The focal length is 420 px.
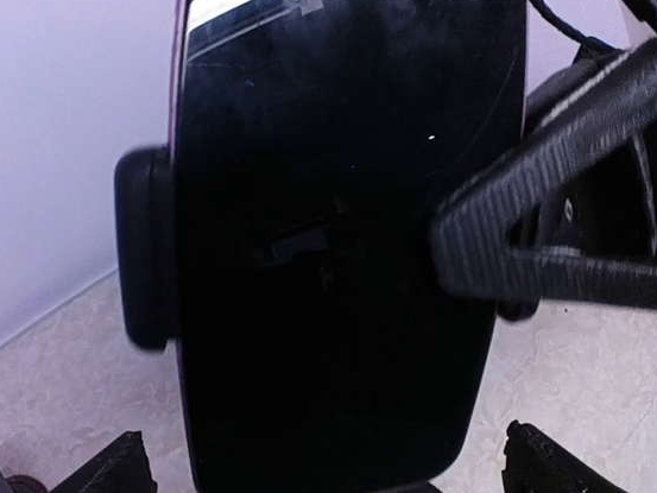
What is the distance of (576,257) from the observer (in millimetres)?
73

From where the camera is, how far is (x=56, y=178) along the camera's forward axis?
0.443 m

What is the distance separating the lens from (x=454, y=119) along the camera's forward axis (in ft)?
0.240

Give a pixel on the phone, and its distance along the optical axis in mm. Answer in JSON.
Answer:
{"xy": [333, 223], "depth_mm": 73}

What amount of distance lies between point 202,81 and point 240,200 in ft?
0.068

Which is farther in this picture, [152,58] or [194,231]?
[152,58]

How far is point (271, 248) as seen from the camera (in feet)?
0.234

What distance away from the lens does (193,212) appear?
66mm

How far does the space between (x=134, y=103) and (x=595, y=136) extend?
53.5cm

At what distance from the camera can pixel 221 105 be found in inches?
2.50

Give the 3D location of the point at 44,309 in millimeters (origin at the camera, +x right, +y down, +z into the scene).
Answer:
(-402, 89, 497)

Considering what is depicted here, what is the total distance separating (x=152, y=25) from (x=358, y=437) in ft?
1.740

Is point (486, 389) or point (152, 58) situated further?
point (152, 58)

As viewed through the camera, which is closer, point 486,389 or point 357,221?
point 357,221

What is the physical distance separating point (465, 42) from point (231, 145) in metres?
0.047

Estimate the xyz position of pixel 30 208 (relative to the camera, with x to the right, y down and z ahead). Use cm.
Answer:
(-37.2, -4.8, 43.2)

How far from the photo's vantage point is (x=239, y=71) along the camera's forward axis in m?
0.063

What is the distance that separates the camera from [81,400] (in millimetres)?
378
